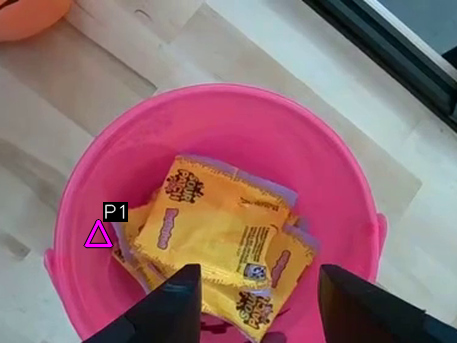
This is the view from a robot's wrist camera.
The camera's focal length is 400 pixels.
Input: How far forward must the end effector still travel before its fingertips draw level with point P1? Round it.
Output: Point P1: 10 centimeters.
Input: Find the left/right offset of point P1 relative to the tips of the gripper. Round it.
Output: From here, 8 centimeters left.
